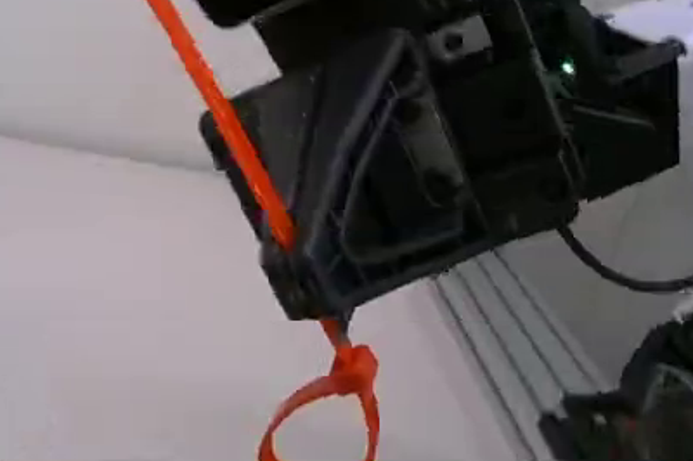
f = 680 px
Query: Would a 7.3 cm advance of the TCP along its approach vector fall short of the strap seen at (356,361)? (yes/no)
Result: no
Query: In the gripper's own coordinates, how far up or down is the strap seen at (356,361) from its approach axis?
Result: down by 2.3 cm
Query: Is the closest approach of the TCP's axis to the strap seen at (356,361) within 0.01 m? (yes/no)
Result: no
